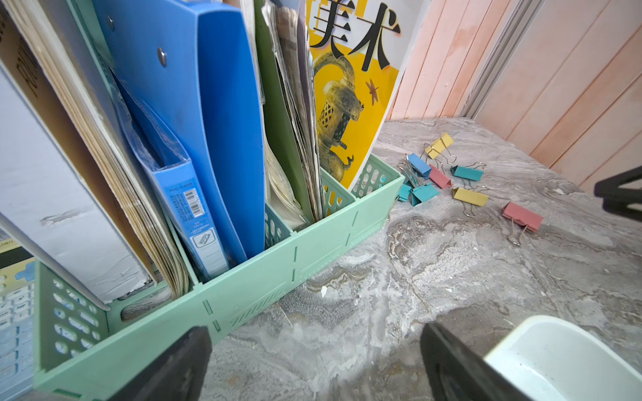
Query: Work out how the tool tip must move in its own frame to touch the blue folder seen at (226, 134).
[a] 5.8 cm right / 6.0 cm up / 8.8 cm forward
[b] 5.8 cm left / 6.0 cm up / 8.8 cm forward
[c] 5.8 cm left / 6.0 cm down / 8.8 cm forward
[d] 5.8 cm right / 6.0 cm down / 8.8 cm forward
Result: b
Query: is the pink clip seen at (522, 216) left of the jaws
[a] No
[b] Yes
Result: a
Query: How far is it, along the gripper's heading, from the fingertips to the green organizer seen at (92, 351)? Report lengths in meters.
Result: 0.014 m
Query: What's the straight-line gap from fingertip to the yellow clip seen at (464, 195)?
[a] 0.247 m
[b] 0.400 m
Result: b
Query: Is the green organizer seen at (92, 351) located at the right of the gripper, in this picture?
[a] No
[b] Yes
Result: a
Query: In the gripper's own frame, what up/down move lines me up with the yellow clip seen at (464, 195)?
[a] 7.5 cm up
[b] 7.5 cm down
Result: b
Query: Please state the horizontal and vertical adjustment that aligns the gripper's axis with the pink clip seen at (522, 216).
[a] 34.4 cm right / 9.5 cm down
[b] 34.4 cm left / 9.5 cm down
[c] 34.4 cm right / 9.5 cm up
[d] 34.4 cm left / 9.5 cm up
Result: a
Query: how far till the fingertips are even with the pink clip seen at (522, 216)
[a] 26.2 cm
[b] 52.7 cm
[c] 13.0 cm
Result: a
